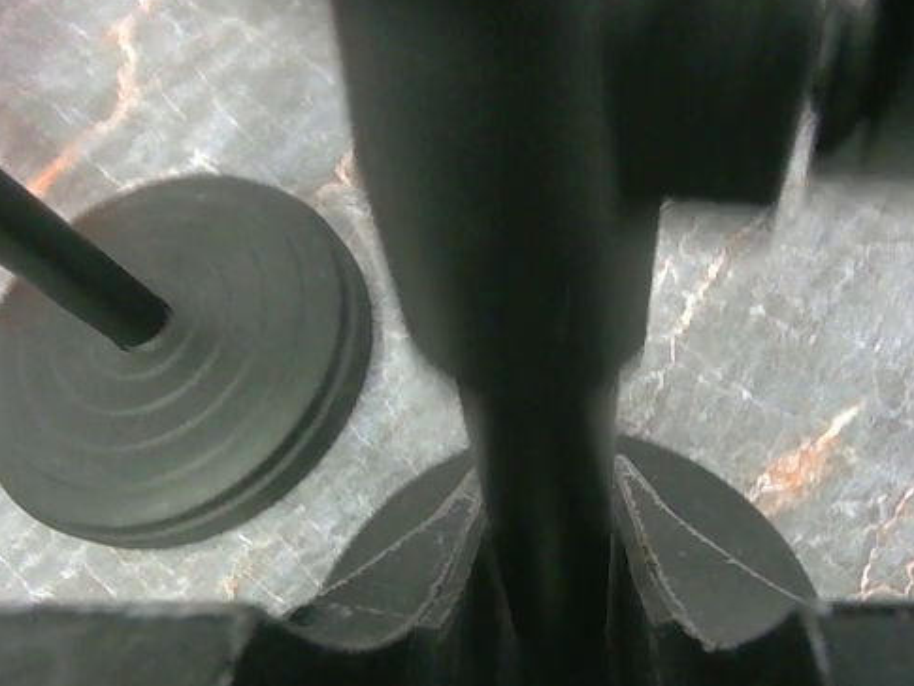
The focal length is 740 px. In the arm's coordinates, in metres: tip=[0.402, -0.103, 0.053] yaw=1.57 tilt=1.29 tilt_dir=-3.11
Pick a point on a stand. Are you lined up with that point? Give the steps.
Stand: at (144, 419)
Spot straight below the gripper: (577, 518)
Offset right in the image ≈ -0.111 m
Offset up in the image ≈ 0.025 m
Image right, in the arm's axes = (cos(yaw), sin(yaw)) = (cos(1.57), sin(1.57)) = (0.001, 1.000)
Image up, in the arm's axes = (-sin(yaw), cos(yaw)) = (-1.000, 0.001)
Move = offset right * image right + offset up * image up = -0.111 * (0.001, 1.000) + 0.025 * (-1.000, 0.001) = (-0.025, -0.111) m
New position = tip + move = (0.402, -0.103) + (-0.025, -0.111) = (0.377, -0.214) m
Length of the move = sqrt((-0.025)^2 + (-0.111)^2) = 0.114 m
Lined up (within 0.02 m)? 0.114 >= 0.02, so no
